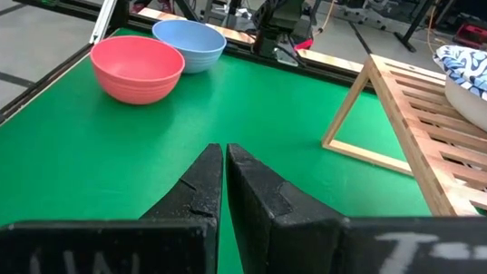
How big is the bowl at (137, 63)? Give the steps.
Physical size ≈ 14.9 cm
Edge pixels: (93, 69), (182, 69)
Size in pixels = 182 − 93 = 89 px
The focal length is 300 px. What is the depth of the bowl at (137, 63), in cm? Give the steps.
Depth = focal length × physical size / size in pixels = 300 × 14.9 / 89 = 50.2 cm
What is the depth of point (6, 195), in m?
0.321
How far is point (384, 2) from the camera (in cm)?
449.1
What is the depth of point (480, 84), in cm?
26.6
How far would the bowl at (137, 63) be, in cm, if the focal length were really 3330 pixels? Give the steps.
Depth = focal length × physical size / size in pixels = 3330 × 14.9 / 89 = 557.5 cm
